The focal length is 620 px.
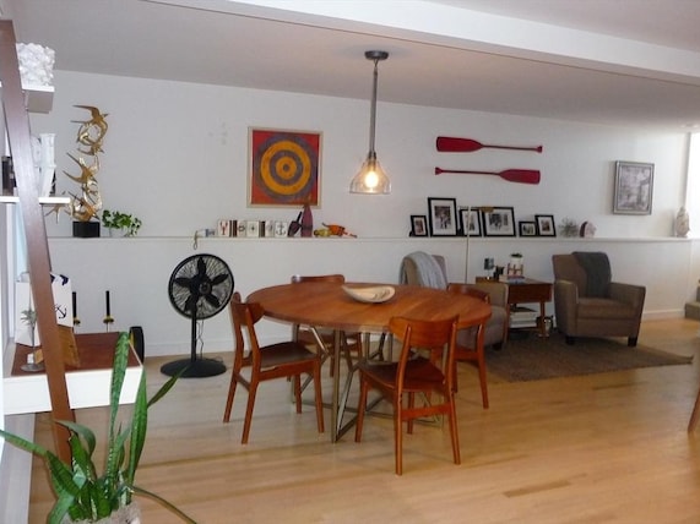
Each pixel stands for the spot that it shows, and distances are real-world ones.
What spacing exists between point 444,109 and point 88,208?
3.80 metres

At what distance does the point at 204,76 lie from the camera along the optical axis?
4.86 m

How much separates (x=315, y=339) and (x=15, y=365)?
2073mm

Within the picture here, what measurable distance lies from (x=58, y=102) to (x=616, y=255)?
578 centimetres

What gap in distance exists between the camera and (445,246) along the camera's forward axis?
6.11 m

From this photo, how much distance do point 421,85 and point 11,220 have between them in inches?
127

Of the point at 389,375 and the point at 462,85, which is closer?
the point at 389,375

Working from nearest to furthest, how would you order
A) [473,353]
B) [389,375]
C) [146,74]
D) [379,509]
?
[379,509]
[389,375]
[473,353]
[146,74]

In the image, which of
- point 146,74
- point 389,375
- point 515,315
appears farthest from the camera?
point 515,315

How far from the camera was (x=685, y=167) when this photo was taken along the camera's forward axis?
7620 mm

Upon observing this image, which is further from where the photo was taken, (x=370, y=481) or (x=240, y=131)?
(x=240, y=131)

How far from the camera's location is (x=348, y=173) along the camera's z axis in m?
5.84

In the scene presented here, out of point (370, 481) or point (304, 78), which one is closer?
point (370, 481)

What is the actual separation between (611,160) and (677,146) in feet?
3.62

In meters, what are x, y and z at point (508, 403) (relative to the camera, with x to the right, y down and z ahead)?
(1.07, 0.96, 4.18)

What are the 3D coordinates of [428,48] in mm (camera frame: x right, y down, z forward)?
(475, -1296, 3742)

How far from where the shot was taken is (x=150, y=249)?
498 cm

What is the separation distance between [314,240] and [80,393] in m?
3.52

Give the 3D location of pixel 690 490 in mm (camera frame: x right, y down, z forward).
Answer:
(1664, 1116, 3009)

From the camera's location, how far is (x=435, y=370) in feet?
11.0

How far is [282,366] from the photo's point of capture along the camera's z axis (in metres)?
3.45

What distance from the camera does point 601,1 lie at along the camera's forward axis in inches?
117

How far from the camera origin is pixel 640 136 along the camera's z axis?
7.26 metres
